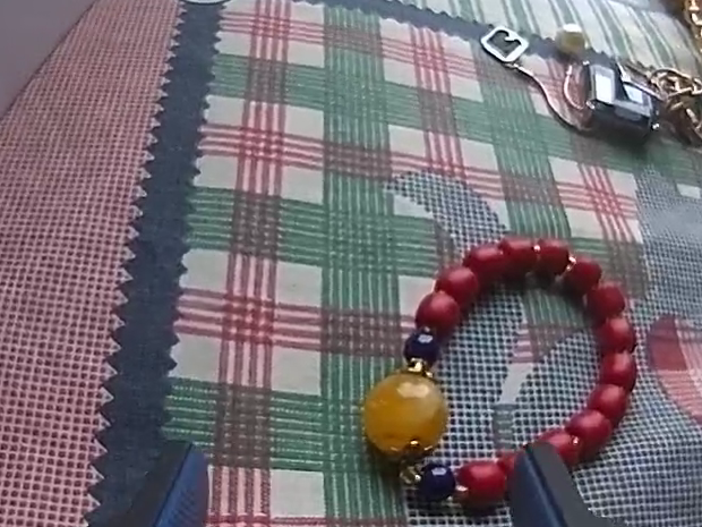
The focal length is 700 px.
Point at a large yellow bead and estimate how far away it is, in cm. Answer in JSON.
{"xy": [407, 410], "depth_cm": 13.1}
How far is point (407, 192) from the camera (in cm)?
17.8
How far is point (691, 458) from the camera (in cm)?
15.0
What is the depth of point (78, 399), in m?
0.128
